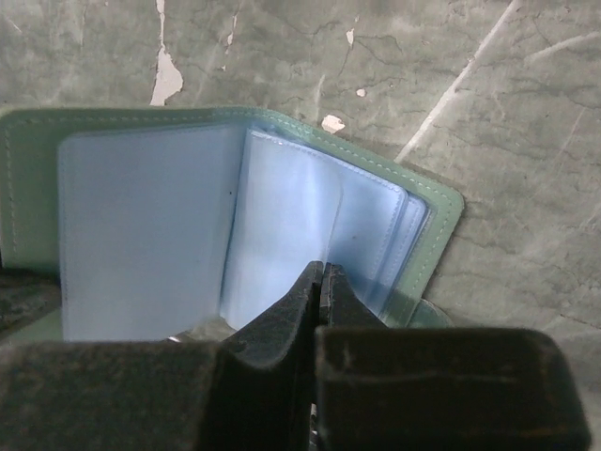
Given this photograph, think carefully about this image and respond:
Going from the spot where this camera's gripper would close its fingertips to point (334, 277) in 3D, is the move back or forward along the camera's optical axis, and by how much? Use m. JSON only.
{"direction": "back", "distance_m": 0.020}

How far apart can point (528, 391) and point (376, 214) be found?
4.40 inches

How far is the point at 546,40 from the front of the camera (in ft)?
0.33

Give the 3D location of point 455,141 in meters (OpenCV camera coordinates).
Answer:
(0.048, -0.026, 0.121)

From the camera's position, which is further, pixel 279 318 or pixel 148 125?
pixel 148 125

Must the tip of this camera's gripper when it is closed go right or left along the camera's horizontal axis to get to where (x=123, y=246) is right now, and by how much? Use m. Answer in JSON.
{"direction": "left", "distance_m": 0.068}

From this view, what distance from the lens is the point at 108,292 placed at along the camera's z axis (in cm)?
14.6

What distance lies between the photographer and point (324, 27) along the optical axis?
133 mm

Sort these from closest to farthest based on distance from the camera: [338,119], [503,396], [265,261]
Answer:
[503,396] → [338,119] → [265,261]

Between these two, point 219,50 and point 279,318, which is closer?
point 279,318

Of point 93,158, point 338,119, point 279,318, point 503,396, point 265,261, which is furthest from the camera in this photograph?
point 265,261

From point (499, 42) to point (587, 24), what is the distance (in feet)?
0.07

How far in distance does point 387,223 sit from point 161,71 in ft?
0.38

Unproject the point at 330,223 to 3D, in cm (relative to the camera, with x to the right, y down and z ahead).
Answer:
(1.1, -0.1, 15.0)

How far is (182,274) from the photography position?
0.17 metres

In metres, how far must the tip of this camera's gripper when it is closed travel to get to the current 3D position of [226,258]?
0.05

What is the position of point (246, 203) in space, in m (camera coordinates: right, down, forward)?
(-0.021, -0.009, 0.167)

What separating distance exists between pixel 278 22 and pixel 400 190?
0.236 feet

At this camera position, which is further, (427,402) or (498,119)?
(498,119)

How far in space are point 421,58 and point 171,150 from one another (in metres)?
0.08

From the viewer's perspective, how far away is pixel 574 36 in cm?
9.7

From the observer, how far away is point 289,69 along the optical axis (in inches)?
5.69

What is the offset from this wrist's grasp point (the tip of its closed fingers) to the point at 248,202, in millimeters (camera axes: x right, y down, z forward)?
(-30, -27, 18)

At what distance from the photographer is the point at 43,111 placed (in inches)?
4.12

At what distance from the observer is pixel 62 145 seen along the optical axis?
111mm

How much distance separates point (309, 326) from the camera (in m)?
0.10

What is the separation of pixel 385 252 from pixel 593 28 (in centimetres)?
8.7
